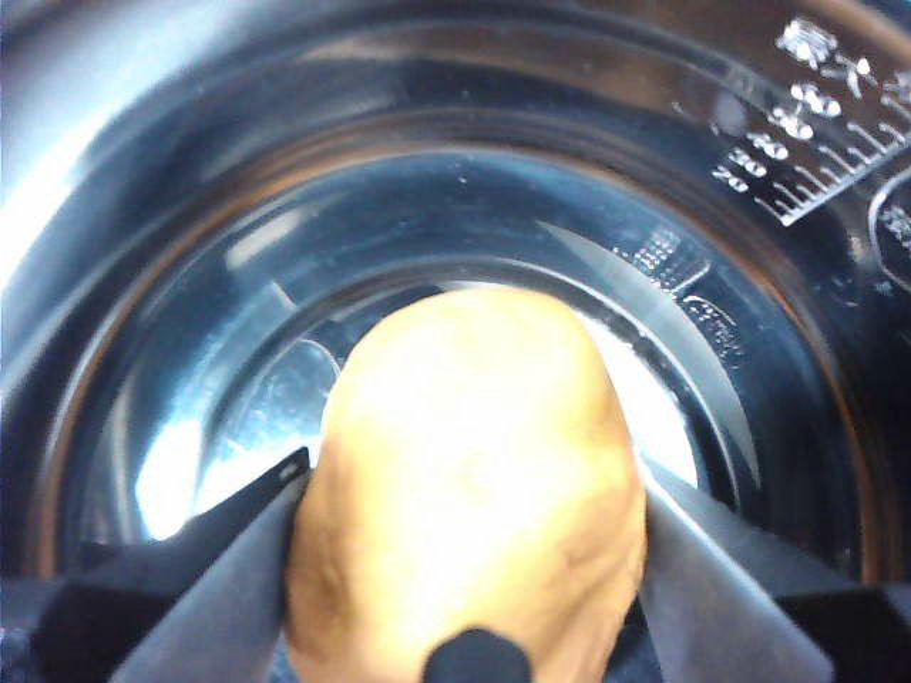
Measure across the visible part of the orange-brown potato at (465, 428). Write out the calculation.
Actual span ≈ 5.2 cm
Edges: (465, 290), (465, 629)
Span in the image = 629 - 290 = 339 px
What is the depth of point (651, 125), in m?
0.118
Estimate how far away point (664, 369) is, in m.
0.170
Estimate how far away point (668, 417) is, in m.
0.172
